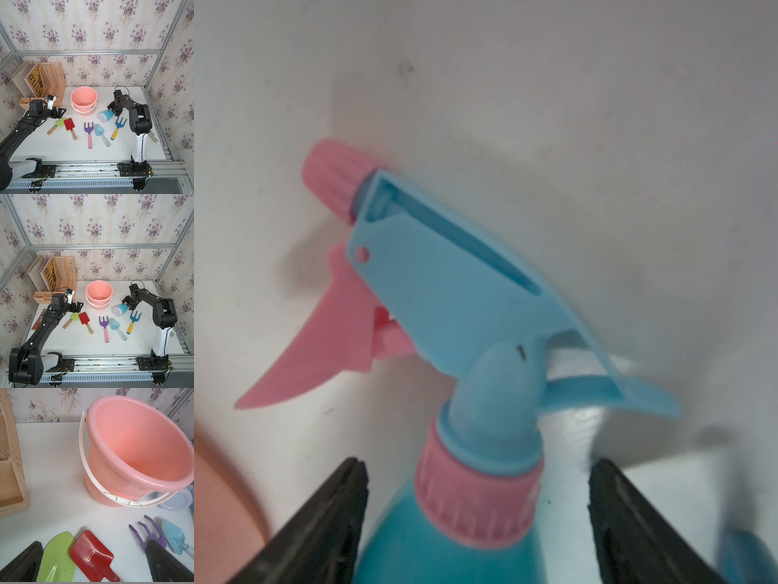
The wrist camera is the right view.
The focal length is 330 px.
Q1. What move in the plane perpendicular to the gripper's axis makes the tool tip face the blue plastic spray bottle at (447, 303) head-on? Give it in metres. Use a full sentence.
A1. The horizontal and vertical correction to target the blue plastic spray bottle at (447, 303) is 0.01 metres left and 0.05 metres up.

